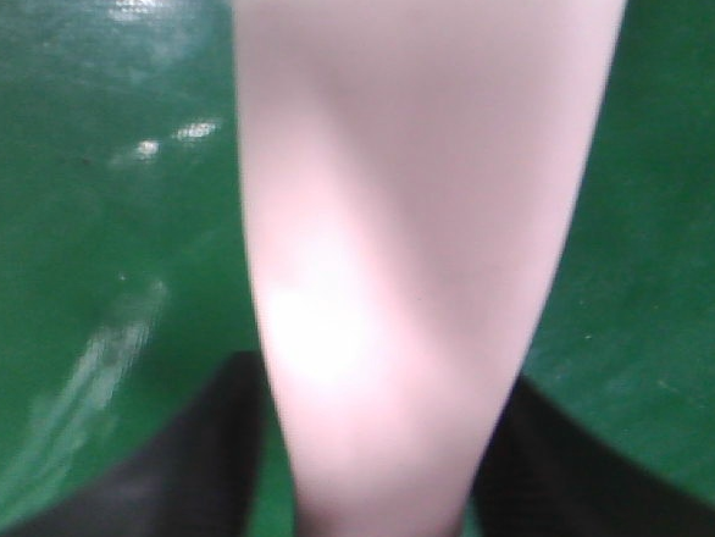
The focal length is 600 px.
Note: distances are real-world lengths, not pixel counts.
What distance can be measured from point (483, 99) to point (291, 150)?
27 mm

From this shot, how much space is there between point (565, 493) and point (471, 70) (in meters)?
0.049

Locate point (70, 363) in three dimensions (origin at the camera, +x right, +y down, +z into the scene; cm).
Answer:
(-7.2, 2.4, 15.4)

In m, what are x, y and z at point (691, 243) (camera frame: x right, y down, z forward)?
(0.077, -0.006, 0.140)

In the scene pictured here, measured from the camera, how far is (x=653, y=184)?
135 mm

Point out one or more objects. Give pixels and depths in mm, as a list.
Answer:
- broom (394,212): 76 mm

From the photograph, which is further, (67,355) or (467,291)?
(67,355)

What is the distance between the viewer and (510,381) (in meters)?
0.111

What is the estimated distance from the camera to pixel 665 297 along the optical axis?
0.147m

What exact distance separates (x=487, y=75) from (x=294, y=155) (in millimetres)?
28

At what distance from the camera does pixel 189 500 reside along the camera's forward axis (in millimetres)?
71

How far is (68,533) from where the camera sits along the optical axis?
6.2 centimetres

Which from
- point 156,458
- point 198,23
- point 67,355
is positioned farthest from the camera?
point 67,355

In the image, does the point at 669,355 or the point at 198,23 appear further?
the point at 669,355

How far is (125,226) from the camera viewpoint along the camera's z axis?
5.50 inches

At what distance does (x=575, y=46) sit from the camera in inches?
3.77

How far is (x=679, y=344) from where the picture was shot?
153 millimetres

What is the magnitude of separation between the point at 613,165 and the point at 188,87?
0.095 meters
